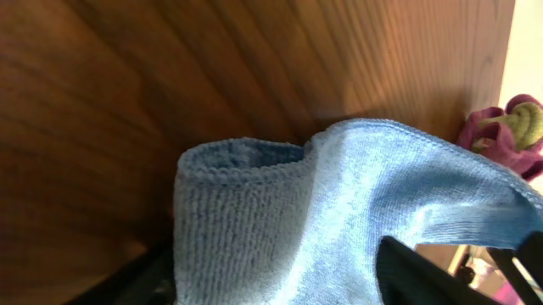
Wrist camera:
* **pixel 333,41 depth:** 12 centimeters
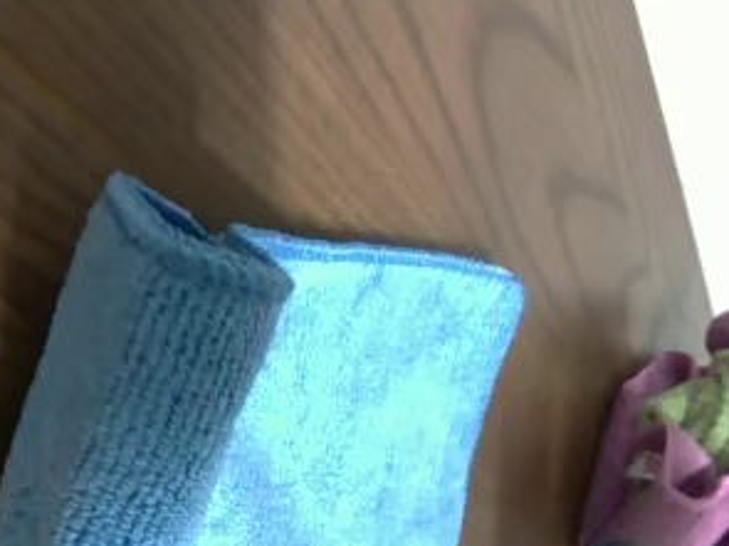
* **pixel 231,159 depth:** 18 centimeters
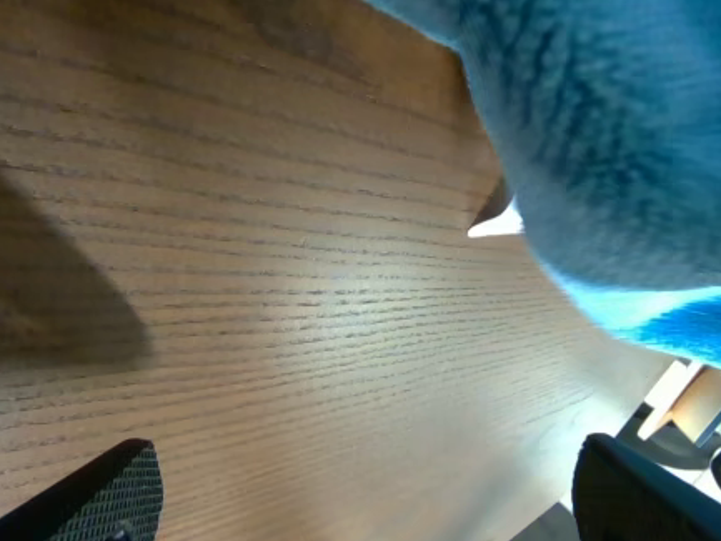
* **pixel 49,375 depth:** 9 centimeters
